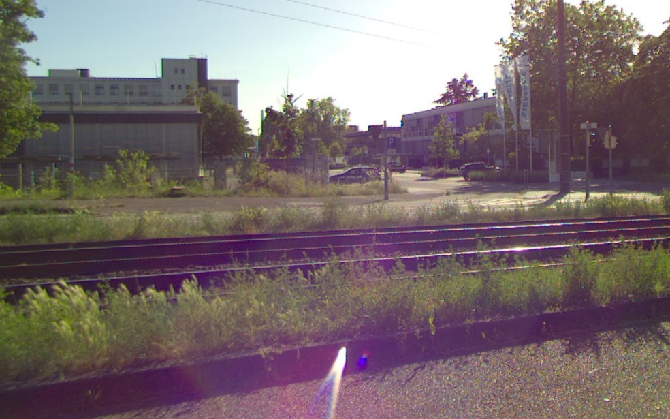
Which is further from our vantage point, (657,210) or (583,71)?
(583,71)

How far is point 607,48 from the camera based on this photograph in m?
57.4

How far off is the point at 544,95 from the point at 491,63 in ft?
18.2

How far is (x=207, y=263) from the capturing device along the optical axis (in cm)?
908

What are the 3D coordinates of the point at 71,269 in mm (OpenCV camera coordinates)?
(-3340, 717, 9354)

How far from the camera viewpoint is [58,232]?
11681 millimetres

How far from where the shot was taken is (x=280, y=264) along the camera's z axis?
29.0 ft

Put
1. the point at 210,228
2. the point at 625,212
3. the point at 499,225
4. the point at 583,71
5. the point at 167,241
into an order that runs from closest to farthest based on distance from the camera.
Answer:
1. the point at 167,241
2. the point at 210,228
3. the point at 499,225
4. the point at 625,212
5. the point at 583,71

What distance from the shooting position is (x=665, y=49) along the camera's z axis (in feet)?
161

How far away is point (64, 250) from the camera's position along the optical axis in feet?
35.2

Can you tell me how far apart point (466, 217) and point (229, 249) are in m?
6.04

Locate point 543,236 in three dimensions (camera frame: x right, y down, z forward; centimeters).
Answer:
(365, 45, 1138)

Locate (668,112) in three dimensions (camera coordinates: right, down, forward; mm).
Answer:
(23305, -6460, 43774)

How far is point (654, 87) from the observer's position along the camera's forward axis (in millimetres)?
46988

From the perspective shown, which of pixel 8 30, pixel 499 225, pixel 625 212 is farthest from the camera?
pixel 8 30

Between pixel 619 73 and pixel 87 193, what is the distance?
47.6 meters

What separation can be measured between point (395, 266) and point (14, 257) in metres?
5.52

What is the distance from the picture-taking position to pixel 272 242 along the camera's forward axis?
11809 mm

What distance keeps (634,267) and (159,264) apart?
5751 millimetres

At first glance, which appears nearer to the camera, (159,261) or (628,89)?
(159,261)

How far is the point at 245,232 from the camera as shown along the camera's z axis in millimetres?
12559

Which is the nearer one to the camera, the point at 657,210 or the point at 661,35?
the point at 657,210

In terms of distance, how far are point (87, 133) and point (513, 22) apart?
4010 cm
